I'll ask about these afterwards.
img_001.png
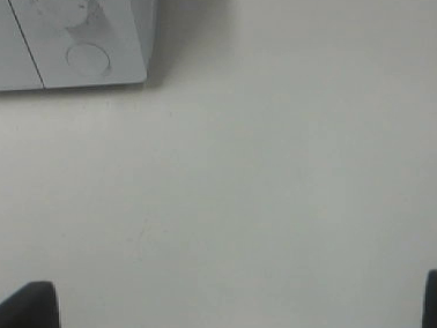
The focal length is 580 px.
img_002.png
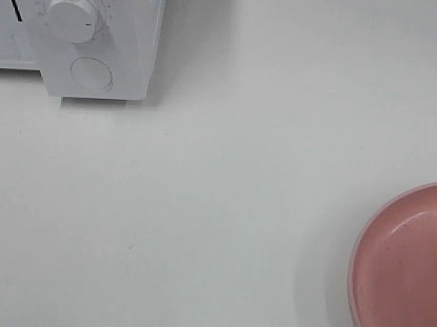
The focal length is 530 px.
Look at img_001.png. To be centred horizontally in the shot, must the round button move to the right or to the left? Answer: right
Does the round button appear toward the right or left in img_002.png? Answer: left
